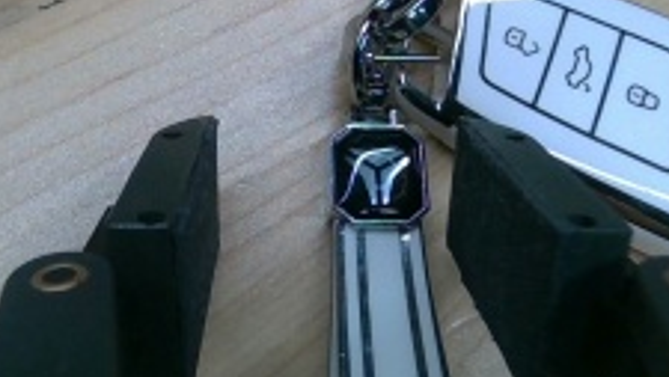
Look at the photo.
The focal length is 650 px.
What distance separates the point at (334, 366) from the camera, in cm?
~8.4 cm
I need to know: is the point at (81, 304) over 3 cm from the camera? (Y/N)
Y
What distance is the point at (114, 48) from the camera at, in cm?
~11.9 cm
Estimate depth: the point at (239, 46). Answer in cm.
~12.3 cm
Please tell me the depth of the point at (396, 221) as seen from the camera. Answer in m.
~0.093 m
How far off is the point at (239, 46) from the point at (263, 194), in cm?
~3.1 cm
